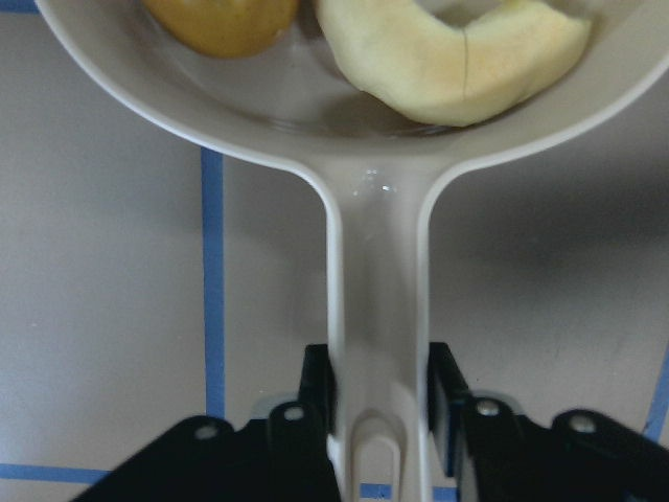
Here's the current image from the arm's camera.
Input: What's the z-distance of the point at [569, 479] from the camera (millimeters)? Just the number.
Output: 99
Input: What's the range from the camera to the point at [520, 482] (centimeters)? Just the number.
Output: 7.8
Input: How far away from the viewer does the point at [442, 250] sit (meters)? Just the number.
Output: 0.232
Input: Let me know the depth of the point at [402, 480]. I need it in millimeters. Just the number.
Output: 155
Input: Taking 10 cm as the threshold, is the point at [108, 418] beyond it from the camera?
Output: yep
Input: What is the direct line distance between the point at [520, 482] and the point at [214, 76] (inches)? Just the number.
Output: 6.9
